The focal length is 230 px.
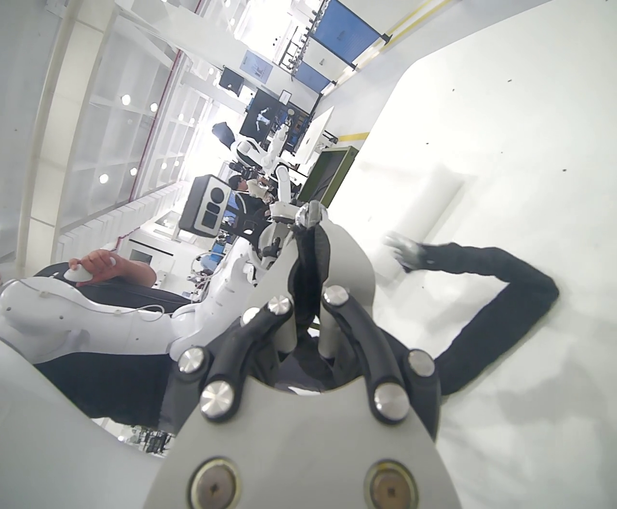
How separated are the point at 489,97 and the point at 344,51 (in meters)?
4.275

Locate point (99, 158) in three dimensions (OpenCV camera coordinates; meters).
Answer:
(-3.756, -1.577, 3.948)

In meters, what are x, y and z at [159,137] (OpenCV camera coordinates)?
(-3.352, -2.455, 5.073)

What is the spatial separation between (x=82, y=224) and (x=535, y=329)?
230.04 inches

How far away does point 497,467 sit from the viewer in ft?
0.503

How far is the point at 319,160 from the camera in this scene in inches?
40.49

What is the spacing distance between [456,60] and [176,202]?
20.339 feet

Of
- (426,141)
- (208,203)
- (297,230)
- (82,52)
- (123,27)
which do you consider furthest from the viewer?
(123,27)

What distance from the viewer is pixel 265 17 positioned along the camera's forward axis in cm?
452.7

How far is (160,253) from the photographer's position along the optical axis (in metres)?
5.148

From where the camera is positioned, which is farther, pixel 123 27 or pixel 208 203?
pixel 123 27

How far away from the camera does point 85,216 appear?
4144 millimetres

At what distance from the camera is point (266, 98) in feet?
13.555

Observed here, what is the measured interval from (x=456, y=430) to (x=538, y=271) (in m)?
0.151

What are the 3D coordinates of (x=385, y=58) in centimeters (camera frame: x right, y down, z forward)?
(103.6, -247.4, 293.3)

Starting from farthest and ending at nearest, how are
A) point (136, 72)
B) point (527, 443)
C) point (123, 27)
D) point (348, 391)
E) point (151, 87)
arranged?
point (151, 87)
point (136, 72)
point (123, 27)
point (527, 443)
point (348, 391)

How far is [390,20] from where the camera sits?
2.841m

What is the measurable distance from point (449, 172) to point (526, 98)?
0.117m

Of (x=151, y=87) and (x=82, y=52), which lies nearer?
(x=82, y=52)

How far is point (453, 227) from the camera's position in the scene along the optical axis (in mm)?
274

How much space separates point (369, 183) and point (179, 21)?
16.836 feet

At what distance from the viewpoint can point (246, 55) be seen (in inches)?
157.67

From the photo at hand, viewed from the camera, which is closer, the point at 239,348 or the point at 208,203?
the point at 239,348
